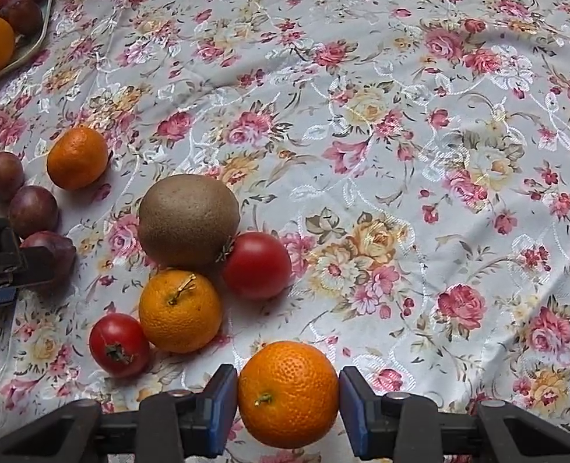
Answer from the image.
Query: What is the distance between the camera and the spot at (209, 158), in metres? Leave out the unit.
Result: 0.262
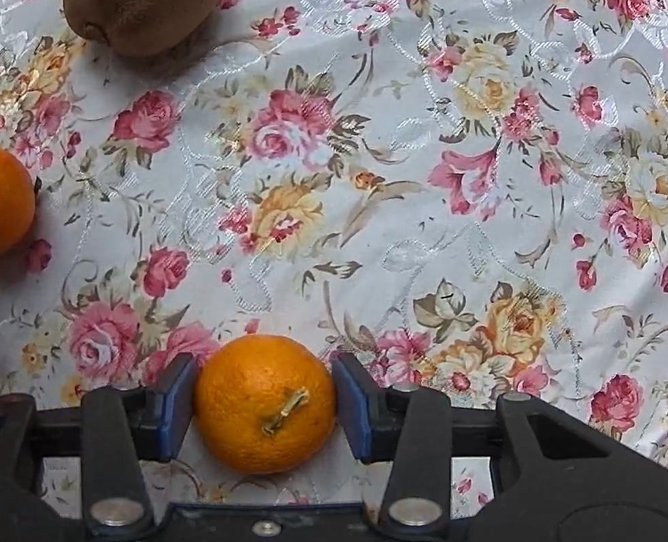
Query: What is the distance between the camera and the spot at (566, 219), in metres? Leave out the unit.
Result: 0.173
